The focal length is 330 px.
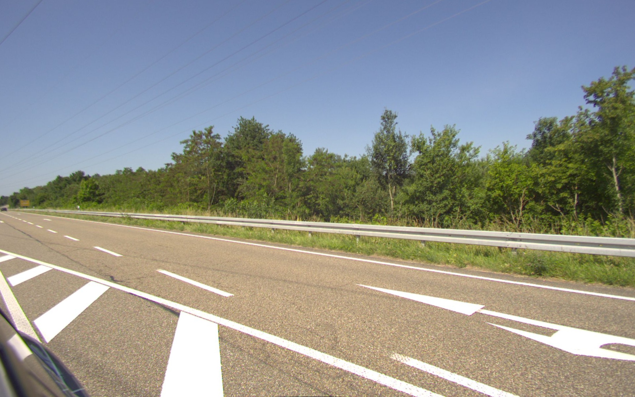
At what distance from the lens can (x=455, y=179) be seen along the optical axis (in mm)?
14829

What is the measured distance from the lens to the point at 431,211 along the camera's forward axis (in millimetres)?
14764

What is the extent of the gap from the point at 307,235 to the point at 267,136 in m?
25.2

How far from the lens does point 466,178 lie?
55.2 ft

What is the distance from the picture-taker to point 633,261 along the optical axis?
236 inches

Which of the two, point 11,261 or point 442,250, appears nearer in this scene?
point 442,250

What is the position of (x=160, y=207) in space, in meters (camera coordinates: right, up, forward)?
(-17.12, -1.06, 37.11)

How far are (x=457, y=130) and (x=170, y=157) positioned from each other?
34945 millimetres

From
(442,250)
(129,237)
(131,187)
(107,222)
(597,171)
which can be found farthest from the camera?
(131,187)

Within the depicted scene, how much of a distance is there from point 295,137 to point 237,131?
757cm

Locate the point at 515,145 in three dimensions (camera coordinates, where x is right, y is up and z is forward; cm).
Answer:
(950, 236, 1544)

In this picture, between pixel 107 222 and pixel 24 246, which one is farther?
pixel 107 222

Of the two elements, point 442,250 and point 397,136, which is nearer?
point 442,250

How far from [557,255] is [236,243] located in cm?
937

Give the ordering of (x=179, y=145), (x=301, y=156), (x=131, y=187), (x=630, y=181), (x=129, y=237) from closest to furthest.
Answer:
(x=630, y=181) → (x=129, y=237) → (x=301, y=156) → (x=179, y=145) → (x=131, y=187)

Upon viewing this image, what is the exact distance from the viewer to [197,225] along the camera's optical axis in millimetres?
17169

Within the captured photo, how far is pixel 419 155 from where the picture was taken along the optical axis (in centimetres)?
1578

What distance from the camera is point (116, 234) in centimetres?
1673

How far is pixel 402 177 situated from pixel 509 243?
10324mm

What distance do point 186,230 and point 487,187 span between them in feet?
50.6

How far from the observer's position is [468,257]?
23.3 ft

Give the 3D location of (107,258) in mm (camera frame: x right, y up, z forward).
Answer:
(-5753, -1661, 9263)

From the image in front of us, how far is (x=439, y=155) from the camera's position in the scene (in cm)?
1540
